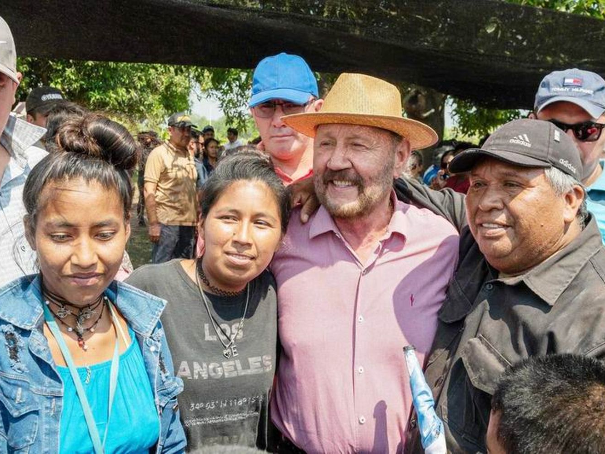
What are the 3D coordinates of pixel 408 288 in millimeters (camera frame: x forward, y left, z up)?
(2311, -412, -238)

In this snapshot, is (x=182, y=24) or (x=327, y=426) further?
(x=182, y=24)

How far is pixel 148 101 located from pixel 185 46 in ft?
42.3

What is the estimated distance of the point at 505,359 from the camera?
1806 millimetres

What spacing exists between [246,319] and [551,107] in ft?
5.57

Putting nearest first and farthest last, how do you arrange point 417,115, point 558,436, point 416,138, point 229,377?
point 558,436 < point 229,377 < point 416,138 < point 417,115

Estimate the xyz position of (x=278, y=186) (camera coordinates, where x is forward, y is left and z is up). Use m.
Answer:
(2.26, 0.09, 0.15)

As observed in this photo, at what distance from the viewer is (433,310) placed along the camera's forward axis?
7.50ft

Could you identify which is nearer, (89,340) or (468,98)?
(89,340)

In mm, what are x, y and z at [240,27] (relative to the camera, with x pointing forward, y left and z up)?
(3788, 391, 1260)

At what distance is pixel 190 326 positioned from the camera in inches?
84.2

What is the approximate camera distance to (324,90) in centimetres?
656

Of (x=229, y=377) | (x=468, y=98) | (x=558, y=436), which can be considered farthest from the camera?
(x=468, y=98)

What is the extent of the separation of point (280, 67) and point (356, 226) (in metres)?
1.08

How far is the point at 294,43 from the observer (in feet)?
13.2

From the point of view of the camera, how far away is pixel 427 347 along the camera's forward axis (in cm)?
224

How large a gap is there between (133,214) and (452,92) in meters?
12.7

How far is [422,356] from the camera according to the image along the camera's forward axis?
2.23 metres

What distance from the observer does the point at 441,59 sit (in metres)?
4.10

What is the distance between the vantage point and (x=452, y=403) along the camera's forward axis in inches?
76.2

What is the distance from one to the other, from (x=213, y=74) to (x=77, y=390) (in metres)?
9.10

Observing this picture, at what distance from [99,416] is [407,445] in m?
1.09
